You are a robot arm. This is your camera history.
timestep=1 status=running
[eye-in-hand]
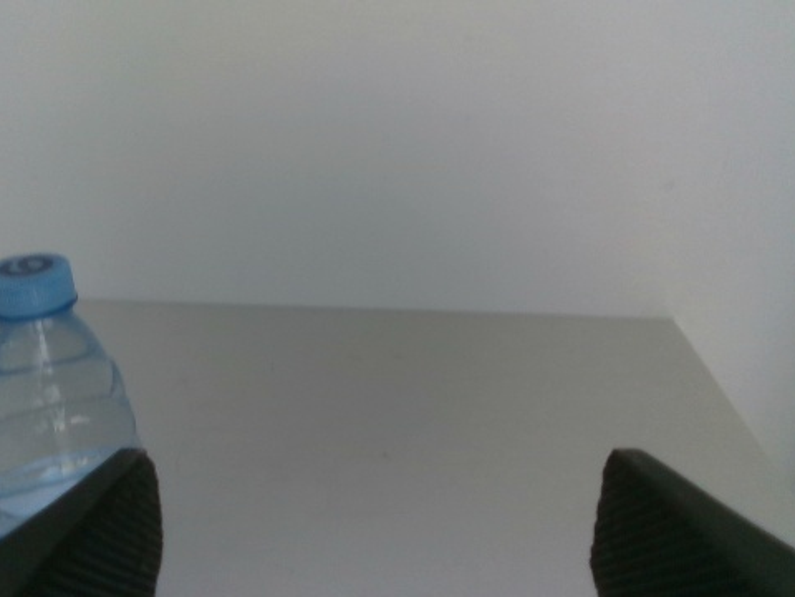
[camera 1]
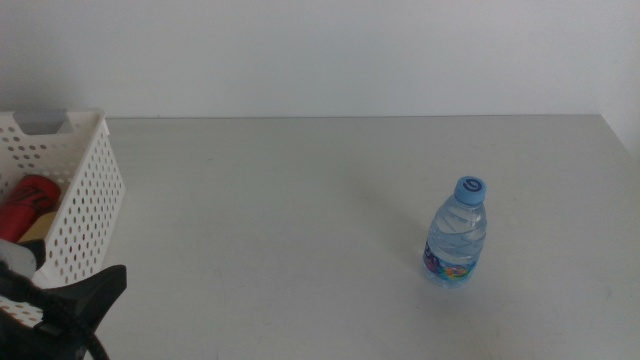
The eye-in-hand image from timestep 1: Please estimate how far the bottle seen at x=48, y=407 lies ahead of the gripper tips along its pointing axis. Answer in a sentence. The forward offset of the bottle seen at x=48, y=407 from the gripper's fingertips along the approach axis is 16.1 cm.
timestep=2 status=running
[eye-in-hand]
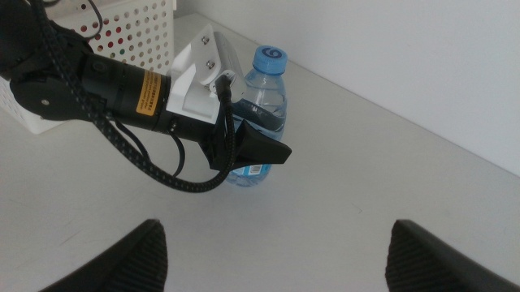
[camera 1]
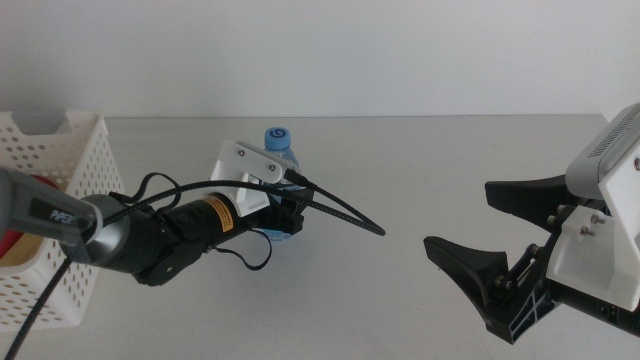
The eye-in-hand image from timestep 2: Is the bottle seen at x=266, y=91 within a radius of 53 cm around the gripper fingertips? Yes.
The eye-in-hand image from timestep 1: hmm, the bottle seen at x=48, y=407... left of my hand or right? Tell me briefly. The bottle seen at x=48, y=407 lies to the gripper's left.
